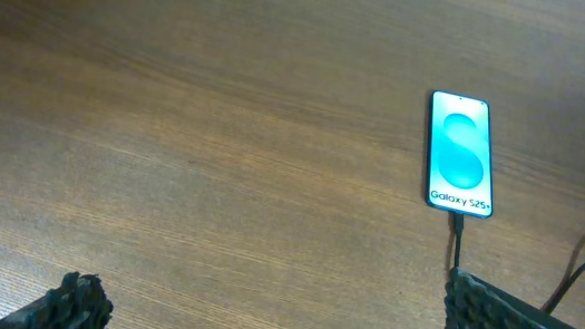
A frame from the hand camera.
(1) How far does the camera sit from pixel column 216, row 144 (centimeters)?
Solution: Depth: 40.4 cm.
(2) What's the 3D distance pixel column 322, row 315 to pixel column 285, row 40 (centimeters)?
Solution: Approximately 33.5 cm.
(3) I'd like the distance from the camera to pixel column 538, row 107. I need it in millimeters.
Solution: Roughly 490 mm from the viewpoint.
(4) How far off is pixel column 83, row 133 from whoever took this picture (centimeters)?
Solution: Looks like 38.7 cm.
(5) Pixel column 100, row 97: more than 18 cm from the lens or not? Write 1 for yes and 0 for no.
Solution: 1
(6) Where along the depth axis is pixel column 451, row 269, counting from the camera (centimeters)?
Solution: Close to 38.6 cm.
